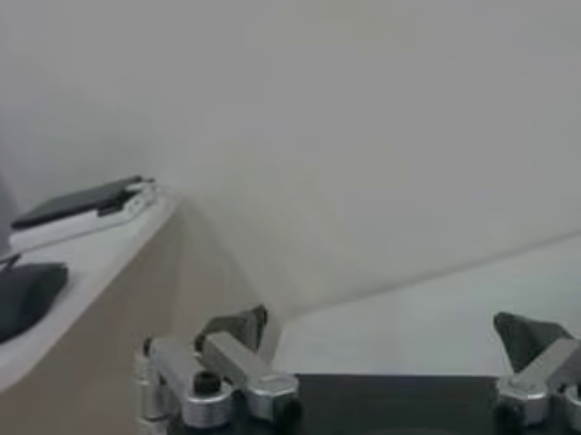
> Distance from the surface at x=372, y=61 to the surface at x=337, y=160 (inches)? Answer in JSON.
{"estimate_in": 4.8}
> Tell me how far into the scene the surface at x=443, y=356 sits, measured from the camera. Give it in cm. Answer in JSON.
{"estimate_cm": 56.5}
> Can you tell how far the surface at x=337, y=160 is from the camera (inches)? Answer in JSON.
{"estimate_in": 26.6}
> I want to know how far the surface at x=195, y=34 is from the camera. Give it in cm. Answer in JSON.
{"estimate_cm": 65.6}
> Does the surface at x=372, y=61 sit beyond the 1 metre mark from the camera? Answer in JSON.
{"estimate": false}
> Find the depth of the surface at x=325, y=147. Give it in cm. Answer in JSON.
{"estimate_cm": 67.3}
